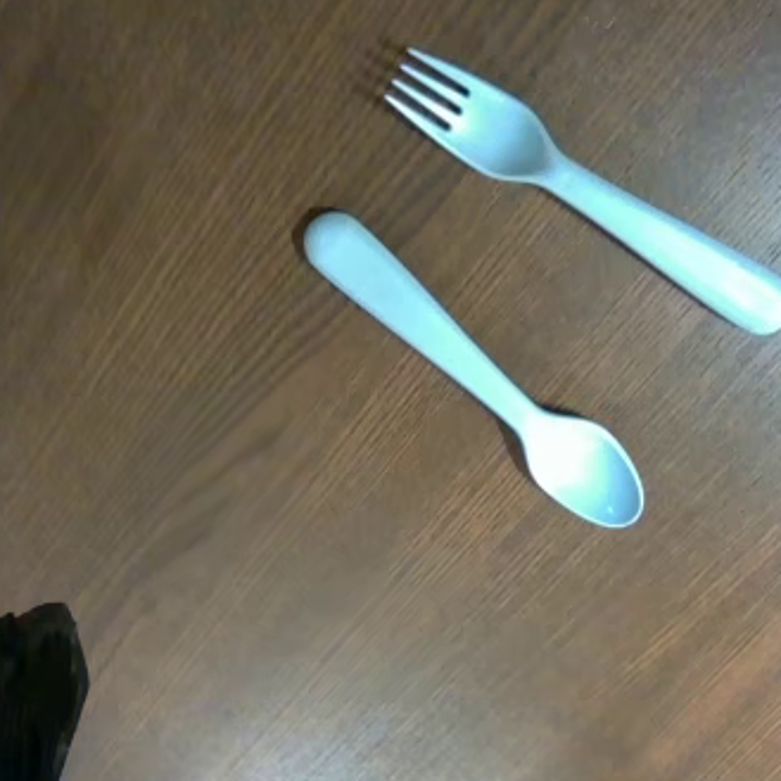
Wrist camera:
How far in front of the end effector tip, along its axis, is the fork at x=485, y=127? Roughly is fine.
7 in ahead.
